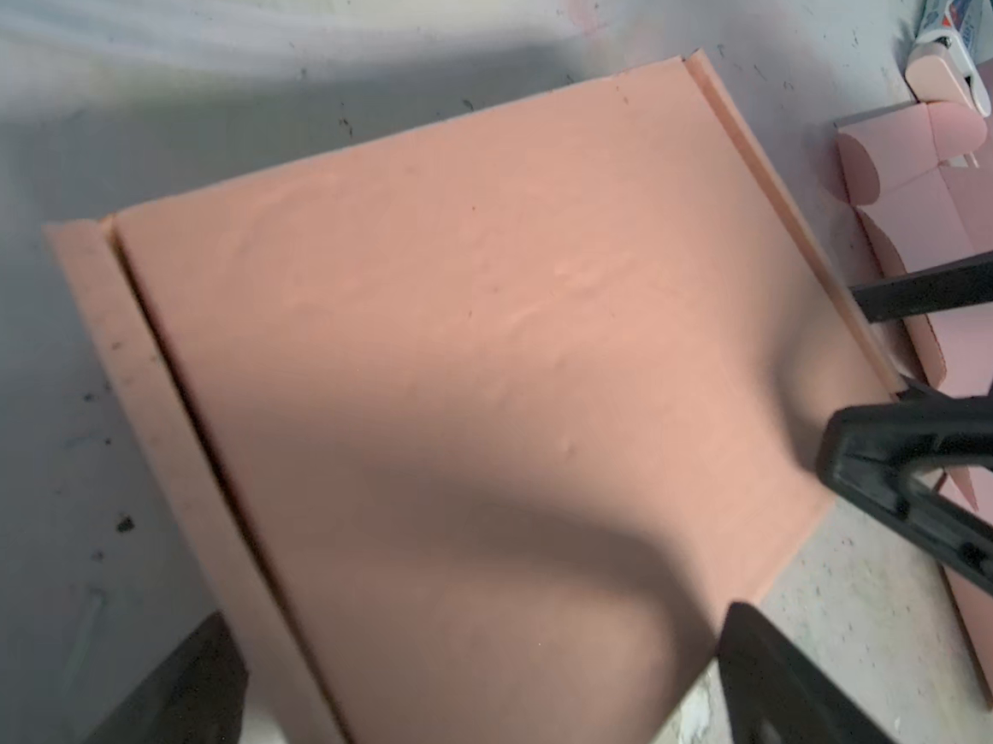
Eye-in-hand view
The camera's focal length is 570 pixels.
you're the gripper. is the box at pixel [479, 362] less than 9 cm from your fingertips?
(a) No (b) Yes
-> b
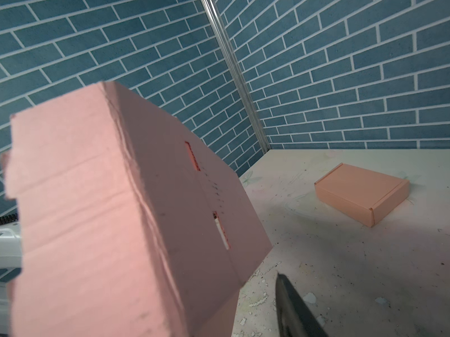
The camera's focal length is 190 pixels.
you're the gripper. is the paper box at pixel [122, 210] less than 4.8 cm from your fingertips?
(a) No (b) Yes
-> a
